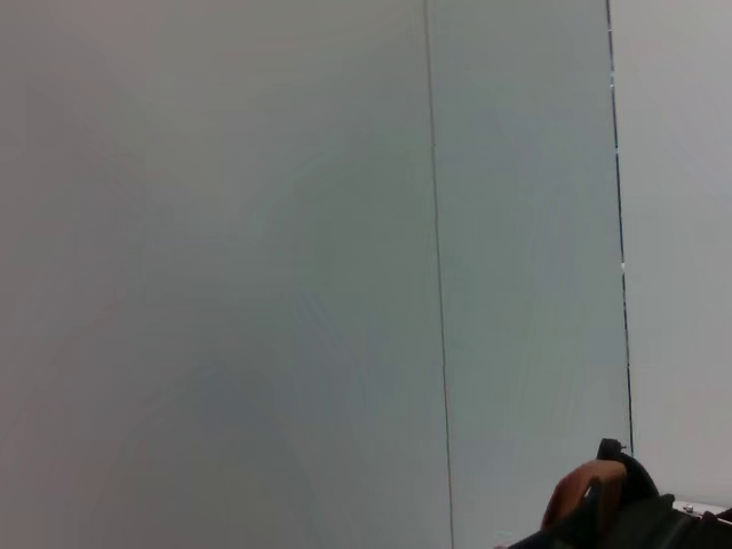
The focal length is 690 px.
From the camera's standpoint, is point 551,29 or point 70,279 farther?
point 551,29

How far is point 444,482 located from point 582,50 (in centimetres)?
51.0

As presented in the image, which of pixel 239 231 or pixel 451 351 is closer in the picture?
pixel 239 231

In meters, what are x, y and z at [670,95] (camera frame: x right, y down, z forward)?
(0.367, -0.214, 0.826)

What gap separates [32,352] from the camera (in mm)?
370

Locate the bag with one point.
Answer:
(629, 520)

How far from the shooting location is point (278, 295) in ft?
1.57

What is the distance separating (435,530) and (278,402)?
8.47 inches

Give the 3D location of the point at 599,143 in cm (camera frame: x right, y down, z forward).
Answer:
(28.4, -15.8, 82.5)

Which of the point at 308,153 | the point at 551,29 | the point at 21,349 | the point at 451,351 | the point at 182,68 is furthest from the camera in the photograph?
the point at 551,29

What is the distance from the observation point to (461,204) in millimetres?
631

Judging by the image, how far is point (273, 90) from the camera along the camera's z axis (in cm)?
48.1

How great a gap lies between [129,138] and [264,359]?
16.5cm

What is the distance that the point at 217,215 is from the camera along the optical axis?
0.45m

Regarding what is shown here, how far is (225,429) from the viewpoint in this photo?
0.45 metres

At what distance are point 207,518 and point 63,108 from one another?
259 mm

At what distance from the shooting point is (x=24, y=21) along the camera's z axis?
369 millimetres

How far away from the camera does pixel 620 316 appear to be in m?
0.85
